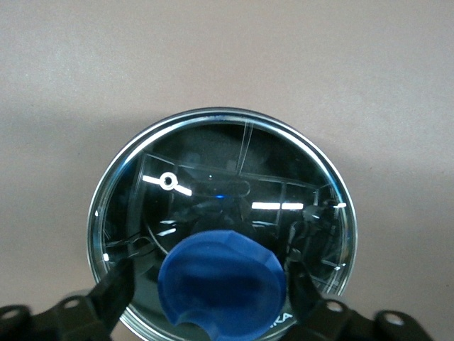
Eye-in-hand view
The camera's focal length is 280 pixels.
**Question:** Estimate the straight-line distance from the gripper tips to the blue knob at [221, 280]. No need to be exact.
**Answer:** The Euclidean distance from the gripper fingertips to the blue knob at [221, 280] is 0.04 m.

